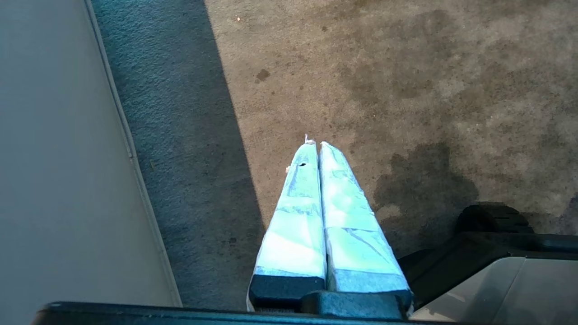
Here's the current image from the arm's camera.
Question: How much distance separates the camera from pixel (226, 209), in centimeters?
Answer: about 59.1 cm

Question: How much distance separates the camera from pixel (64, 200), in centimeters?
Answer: about 27.0 cm

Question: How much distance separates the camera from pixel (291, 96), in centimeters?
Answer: about 55.5 cm

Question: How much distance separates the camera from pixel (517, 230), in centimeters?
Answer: about 45.5 cm

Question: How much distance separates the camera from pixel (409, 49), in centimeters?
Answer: about 53.5 cm

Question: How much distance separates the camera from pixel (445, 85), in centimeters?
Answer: about 54.2 cm

